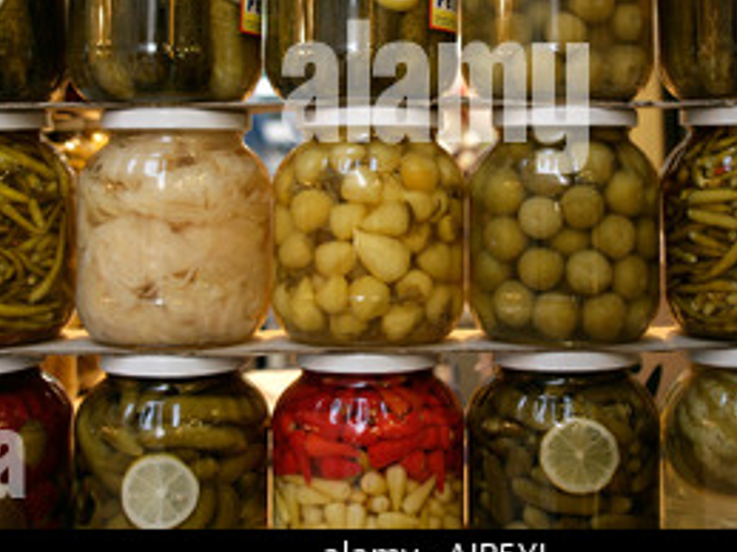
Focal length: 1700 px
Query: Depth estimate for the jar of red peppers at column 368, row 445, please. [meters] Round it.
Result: The jar of red peppers at column 368, row 445 sits about 1.18 m away.
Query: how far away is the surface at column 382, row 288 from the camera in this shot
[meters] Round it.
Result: The depth is 1.18 m.
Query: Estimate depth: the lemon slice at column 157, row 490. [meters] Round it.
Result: I'd estimate 1.17 m.
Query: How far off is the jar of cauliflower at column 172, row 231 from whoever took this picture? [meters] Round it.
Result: The camera is 1.18 m from the jar of cauliflower at column 172, row 231.
